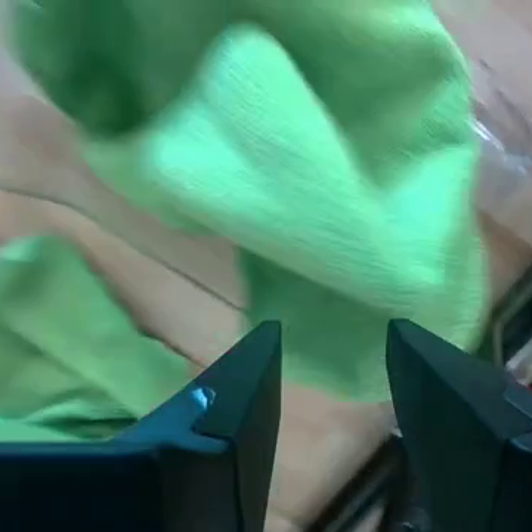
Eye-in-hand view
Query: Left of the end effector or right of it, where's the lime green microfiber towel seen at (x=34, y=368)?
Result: Left, that's it.
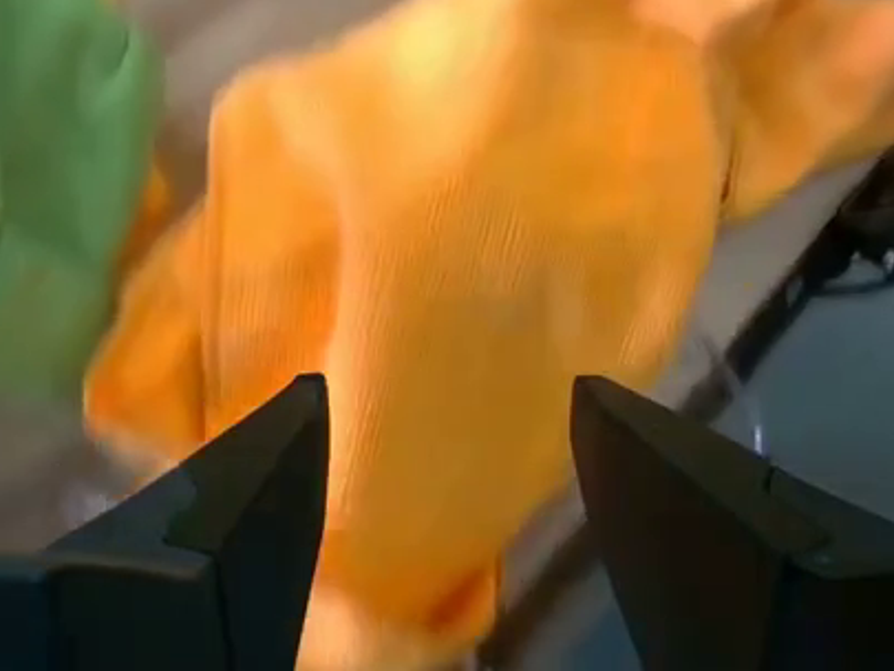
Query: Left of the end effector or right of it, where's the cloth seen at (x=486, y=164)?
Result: Right, that's it.
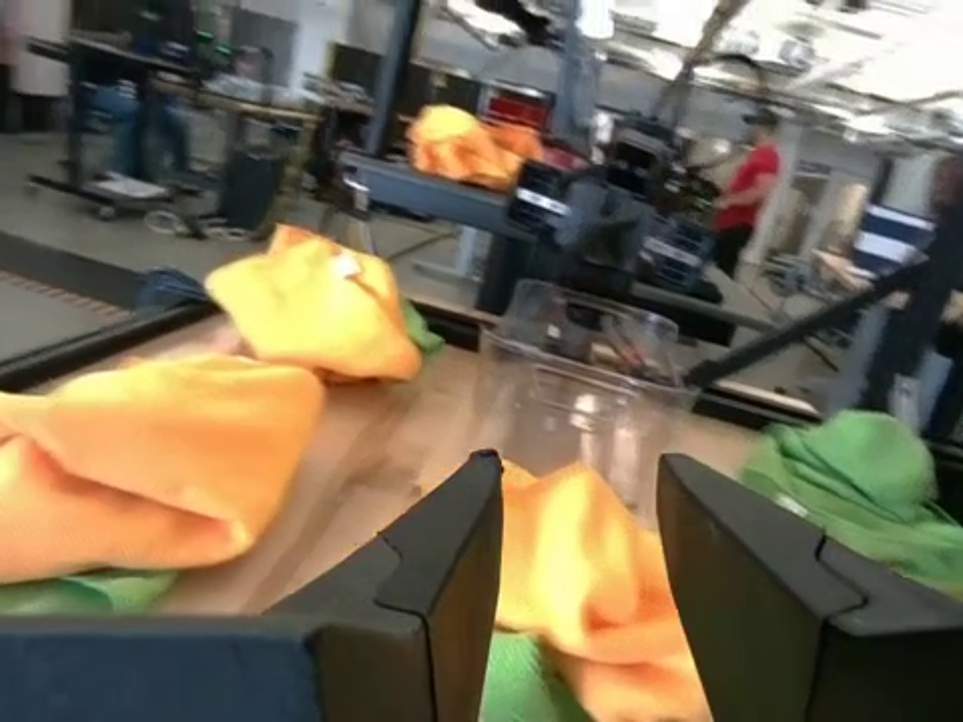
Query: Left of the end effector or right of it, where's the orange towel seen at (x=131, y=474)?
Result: Left, that's it.
